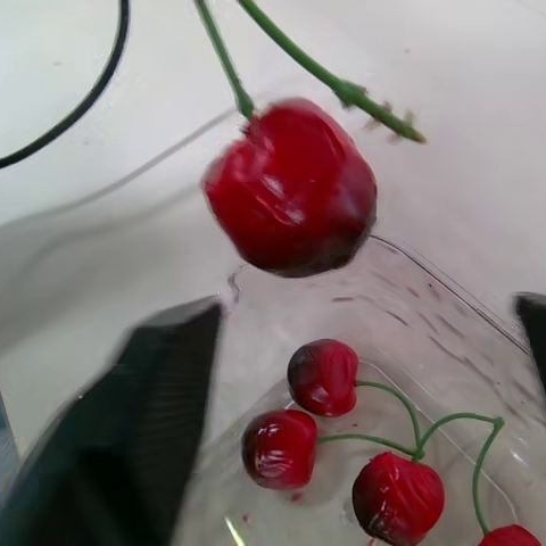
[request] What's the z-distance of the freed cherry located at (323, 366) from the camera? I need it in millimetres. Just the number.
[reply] 183
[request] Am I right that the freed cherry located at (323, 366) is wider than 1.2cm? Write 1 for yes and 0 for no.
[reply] 1
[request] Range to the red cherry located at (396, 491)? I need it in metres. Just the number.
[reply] 0.156
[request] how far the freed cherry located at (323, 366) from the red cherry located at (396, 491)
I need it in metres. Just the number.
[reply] 0.053
